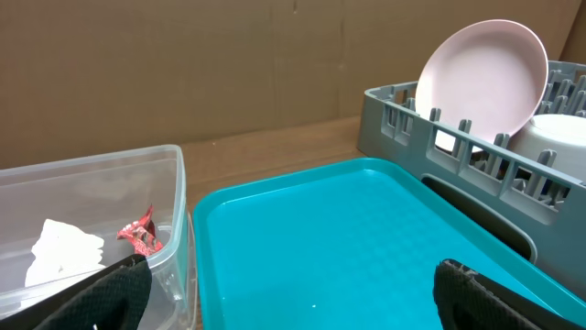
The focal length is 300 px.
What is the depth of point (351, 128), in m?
0.619
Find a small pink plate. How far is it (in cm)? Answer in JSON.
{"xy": [482, 79], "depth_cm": 42.4}
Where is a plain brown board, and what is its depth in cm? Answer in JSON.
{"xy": [133, 73], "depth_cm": 50.8}
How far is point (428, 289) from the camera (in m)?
0.276
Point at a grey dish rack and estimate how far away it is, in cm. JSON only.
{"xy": [519, 197], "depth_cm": 29.3}
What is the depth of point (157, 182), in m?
0.343
